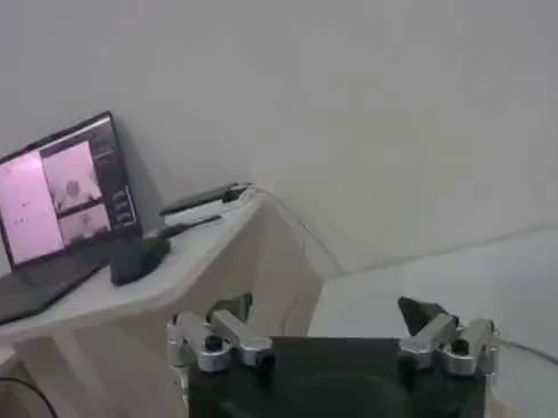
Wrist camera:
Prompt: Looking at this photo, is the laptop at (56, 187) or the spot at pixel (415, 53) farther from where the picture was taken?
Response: laptop at (56, 187)

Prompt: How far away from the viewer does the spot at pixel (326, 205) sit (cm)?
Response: 70.0

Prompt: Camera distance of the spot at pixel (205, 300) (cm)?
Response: 86.1

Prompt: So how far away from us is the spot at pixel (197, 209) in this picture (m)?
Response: 0.676

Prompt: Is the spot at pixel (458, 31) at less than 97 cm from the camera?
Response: Yes.

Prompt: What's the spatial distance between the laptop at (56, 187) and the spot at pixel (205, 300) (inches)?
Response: 15.4

